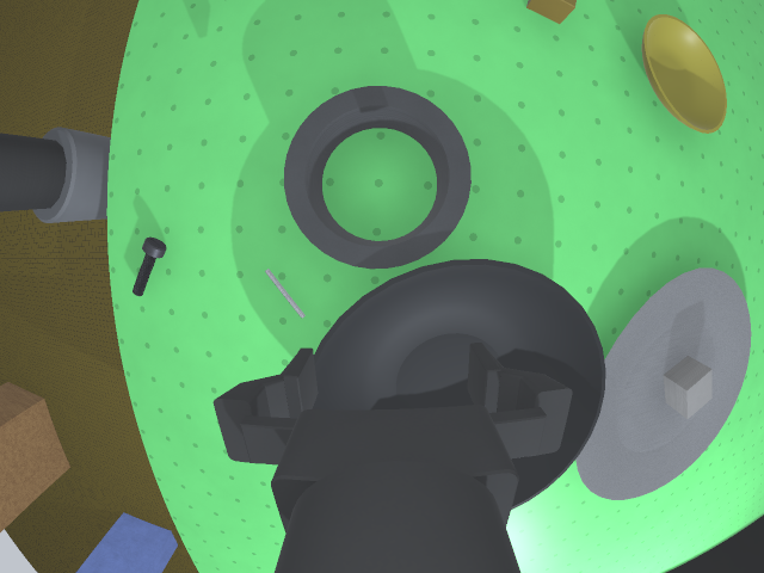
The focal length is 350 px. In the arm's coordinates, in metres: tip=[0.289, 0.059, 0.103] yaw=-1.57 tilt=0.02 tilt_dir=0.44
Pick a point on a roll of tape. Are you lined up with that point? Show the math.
Roll of tape: pixel (350, 122)
Going straight down, the gripper lands at: (391, 320)
Offset right in the picture: about -0.019 m
Offset up in the picture: about 0.122 m
Picture right, in the arm's axes = (cos(yaw), sin(yaw)) = (cos(-1.57), sin(-1.57)) = (0.001, -1.000)
Picture up, in the arm's axes = (-sin(yaw), cos(yaw)) = (1.000, 0.001)
Move = offset right * picture right + offset up * picture up = -0.019 * (0.001, -1.000) + 0.122 * (1.000, 0.001) = (0.122, 0.019) m
New position = tip + move = (0.289, 0.059) + (0.122, 0.019) = (0.411, 0.078) m
Distance to move = sqrt(0.122^2 + 0.019^2) = 0.123 m
Lined up (within 0.02 m)? 0.123 >= 0.02, so no
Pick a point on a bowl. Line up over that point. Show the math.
Bowl: pixel (435, 338)
Going straight down, the gripper lands at: (391, 320)
Offset right in the picture: about 0.030 m
Offset up in the picture: about -0.019 m
Picture right, in the arm's axes = (cos(yaw), sin(yaw)) = (cos(-1.57), sin(-1.57)) = (0.001, -1.000)
Picture up, in the arm's axes = (-sin(yaw), cos(yaw)) = (1.000, 0.001)
Move = offset right * picture right + offset up * picture up = 0.030 * (0.001, -1.000) + (-0.019) * (1.000, 0.001) = (-0.019, -0.030) m
New position = tip + move = (0.289, 0.059) + (-0.019, -0.030) = (0.270, 0.029) m
Distance to move = sqrt((-0.019)^2 + (-0.030)^2) = 0.036 m
Lined up already (within 0.02 m)? 0.036 >= 0.02, so no
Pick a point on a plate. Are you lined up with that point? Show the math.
Plate: pixel (635, 389)
Going straight down, the gripper lands at: (391, 320)
Offset right in the picture: about 0.217 m
Offset up in the picture: about -0.081 m
Picture right, in the arm's axes = (cos(yaw), sin(yaw)) = (cos(-1.57), sin(-1.57)) = (0.001, -1.000)
Picture up, in the arm's axes = (-sin(yaw), cos(yaw)) = (1.000, 0.001)
Move = offset right * picture right + offset up * picture up = 0.217 * (0.001, -1.000) + (-0.081) * (1.000, 0.001) = (-0.081, -0.217) m
New position = tip + move = (0.289, 0.059) + (-0.081, -0.217) = (0.208, -0.158) m
Distance to move = sqrt((-0.081)^2 + (-0.217)^2) = 0.232 m
Lined up (within 0.02 m)? 0.232 >= 0.02, so no
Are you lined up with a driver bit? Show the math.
Driver bit: pixel (284, 293)
Going straight down, the gripper lands at: (391, 320)
Offset right in the picture: about -0.072 m
Offset up in the picture: about 0.016 m
Picture right, in the arm's axes = (cos(yaw), sin(yaw)) = (cos(-1.57), sin(-1.57)) = (0.001, -1.000)
Picture up, in the arm's axes = (-sin(yaw), cos(yaw)) = (1.000, 0.001)
Move = offset right * picture right + offset up * picture up = -0.072 * (0.001, -1.000) + 0.016 * (1.000, 0.001) = (0.016, 0.072) m
New position = tip + move = (0.289, 0.059) + (0.016, 0.072) = (0.305, 0.131) m
Distance to move = sqrt(0.016^2 + 0.072^2) = 0.074 m
Lined up (within 0.02 m)? 0.074 >= 0.02, so no
